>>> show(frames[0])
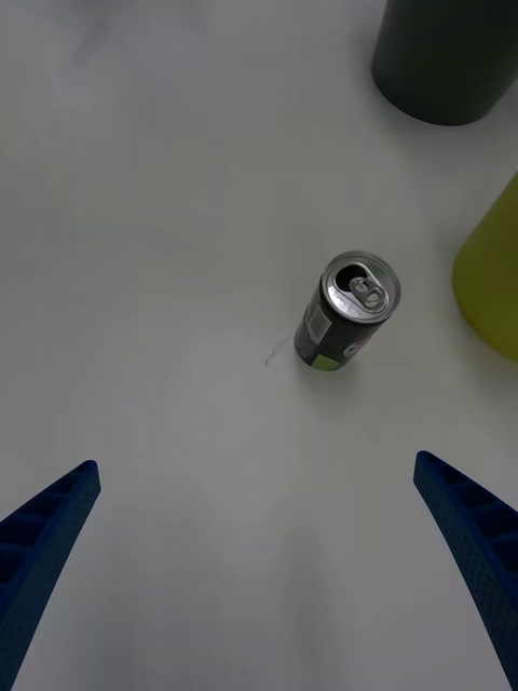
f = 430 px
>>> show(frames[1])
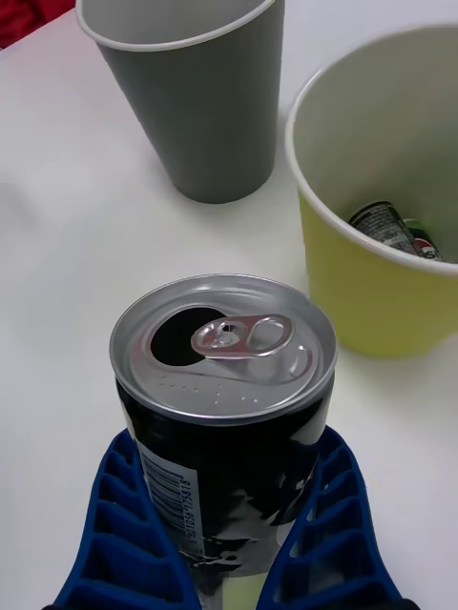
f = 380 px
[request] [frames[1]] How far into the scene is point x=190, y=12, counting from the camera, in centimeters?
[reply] 42.7 centimeters
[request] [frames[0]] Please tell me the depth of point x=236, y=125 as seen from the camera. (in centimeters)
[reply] 43.2 centimeters
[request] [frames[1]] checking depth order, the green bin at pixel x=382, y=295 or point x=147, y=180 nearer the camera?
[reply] the green bin at pixel x=382, y=295
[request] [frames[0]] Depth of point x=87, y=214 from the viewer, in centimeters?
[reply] 36.6 centimeters
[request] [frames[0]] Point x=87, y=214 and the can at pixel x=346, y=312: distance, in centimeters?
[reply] 24.5 centimeters
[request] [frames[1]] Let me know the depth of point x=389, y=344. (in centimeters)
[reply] 34.0 centimeters
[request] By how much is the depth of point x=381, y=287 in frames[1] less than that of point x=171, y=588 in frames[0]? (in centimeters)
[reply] 4.3 centimeters
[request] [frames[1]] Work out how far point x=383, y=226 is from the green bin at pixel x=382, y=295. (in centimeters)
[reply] 14.1 centimeters
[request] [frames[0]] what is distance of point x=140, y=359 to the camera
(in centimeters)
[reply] 32.8 centimeters
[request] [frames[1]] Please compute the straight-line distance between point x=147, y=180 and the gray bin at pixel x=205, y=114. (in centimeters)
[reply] 20.1 centimeters
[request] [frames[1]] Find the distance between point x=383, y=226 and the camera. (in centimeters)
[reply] 35.8 centimeters
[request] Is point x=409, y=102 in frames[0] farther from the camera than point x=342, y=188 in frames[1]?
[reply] yes
